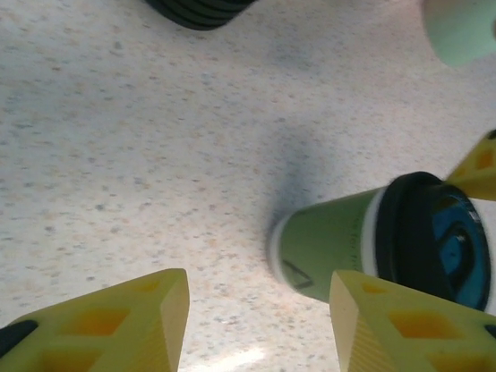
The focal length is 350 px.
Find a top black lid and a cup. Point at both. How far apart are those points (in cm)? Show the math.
Top black lid: at (431, 249), depth ≈ 16.1 cm
Cup: at (412, 232), depth ≈ 16.6 cm
Difference in the image plane ≈ 0.9 cm
Depth difference = 16.6 − 16.1 = 0.5 cm
Straight-line distance = √(difference in the image plane² + depth difference²) = √(0.9² + 0.5²) = 1.0 cm
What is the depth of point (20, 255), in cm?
17.9
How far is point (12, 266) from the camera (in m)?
0.176
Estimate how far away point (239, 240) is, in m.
0.251
